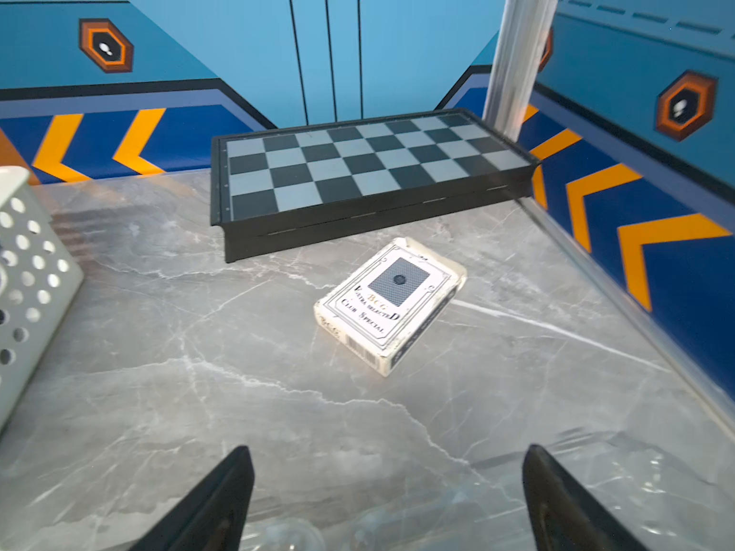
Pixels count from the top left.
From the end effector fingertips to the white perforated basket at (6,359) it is 234mm.
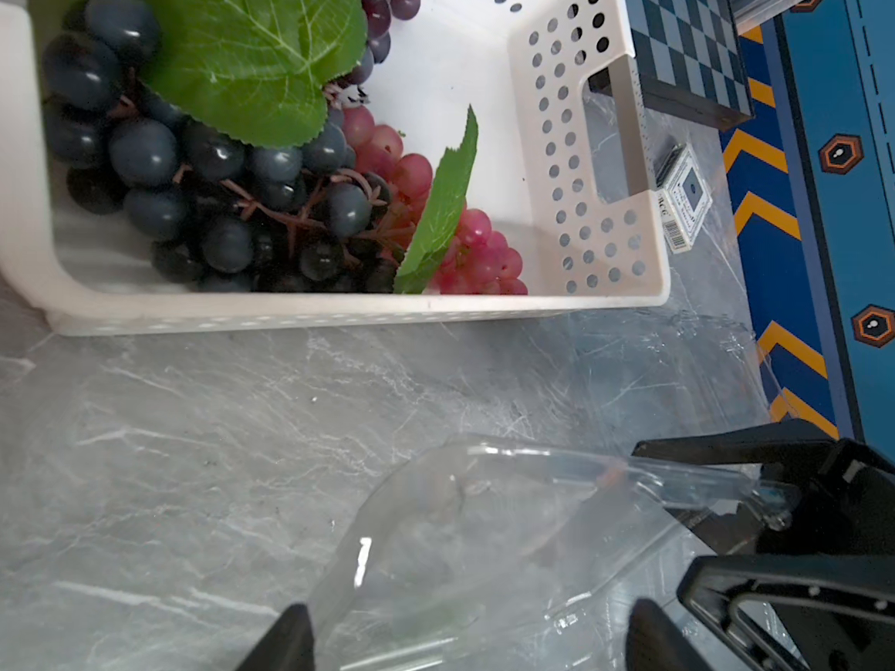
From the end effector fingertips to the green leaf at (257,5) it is 183mm.
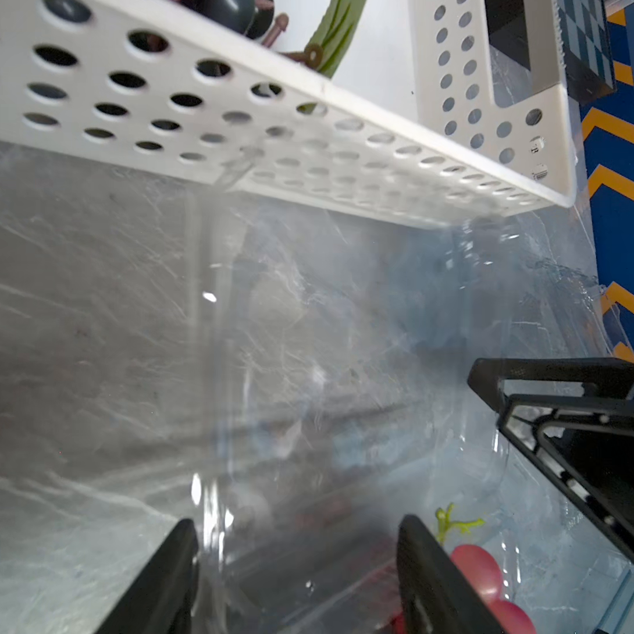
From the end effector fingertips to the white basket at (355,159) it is 113mm.
